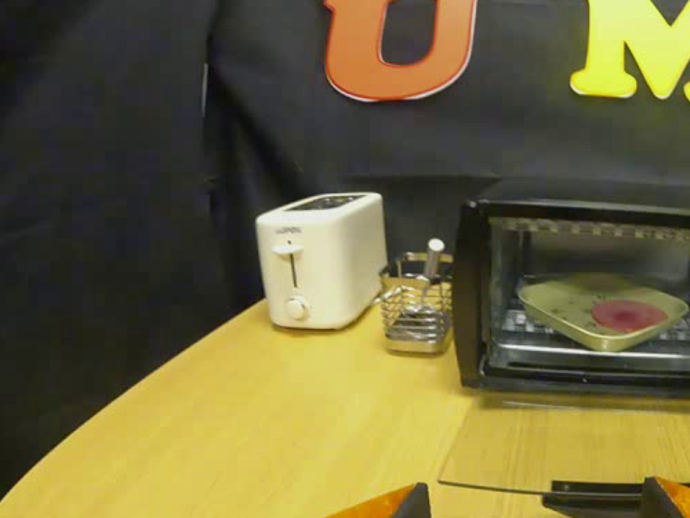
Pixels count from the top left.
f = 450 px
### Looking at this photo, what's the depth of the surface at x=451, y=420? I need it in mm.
The distance between the lens and the surface at x=451, y=420 is 350 mm.

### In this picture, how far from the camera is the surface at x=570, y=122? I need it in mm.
The range from the camera to the surface at x=570, y=122 is 628 mm.

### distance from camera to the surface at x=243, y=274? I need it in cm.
The surface at x=243, y=274 lies at roughly 97.0 cm from the camera.

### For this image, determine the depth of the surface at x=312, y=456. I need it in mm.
Looking through the camera, the surface at x=312, y=456 is about 335 mm away.

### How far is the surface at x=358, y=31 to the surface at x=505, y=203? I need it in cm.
The 3D distance between the surface at x=358, y=31 and the surface at x=505, y=203 comes to 61.6 cm.

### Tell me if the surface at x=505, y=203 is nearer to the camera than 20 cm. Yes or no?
No

